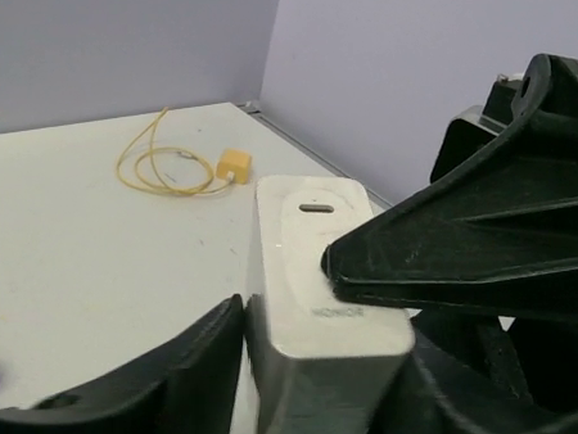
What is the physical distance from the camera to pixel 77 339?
0.450 meters

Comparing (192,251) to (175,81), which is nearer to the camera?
(192,251)

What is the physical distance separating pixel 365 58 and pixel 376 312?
2.518ft

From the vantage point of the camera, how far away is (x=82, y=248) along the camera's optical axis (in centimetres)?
54.5

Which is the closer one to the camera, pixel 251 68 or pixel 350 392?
pixel 350 392

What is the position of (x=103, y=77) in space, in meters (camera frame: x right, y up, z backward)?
(-0.259, 0.194, -0.742)

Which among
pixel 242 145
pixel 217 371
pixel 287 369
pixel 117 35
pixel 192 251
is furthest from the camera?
pixel 242 145

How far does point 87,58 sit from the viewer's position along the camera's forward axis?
71.1 centimetres

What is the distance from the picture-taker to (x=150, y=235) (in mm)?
588

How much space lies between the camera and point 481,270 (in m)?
0.098

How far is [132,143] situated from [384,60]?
396 millimetres

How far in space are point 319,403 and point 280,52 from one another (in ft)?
2.920

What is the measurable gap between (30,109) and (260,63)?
0.405m

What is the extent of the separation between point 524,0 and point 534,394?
0.615 meters

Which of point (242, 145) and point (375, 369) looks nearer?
point (375, 369)

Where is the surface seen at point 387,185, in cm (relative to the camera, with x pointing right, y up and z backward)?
(16.6, 5.2, -84.3)

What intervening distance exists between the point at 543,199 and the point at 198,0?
0.760 meters

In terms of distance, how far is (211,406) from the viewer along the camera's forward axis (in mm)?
110

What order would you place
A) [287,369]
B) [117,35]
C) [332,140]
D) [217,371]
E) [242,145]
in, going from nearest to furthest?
[287,369] < [217,371] < [117,35] < [242,145] < [332,140]

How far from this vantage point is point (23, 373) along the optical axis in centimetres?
41.3

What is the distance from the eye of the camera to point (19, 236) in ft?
1.765

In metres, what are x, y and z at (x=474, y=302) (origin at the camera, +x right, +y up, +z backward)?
(0.038, -0.017, -0.098)

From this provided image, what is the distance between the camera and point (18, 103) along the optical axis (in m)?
0.678
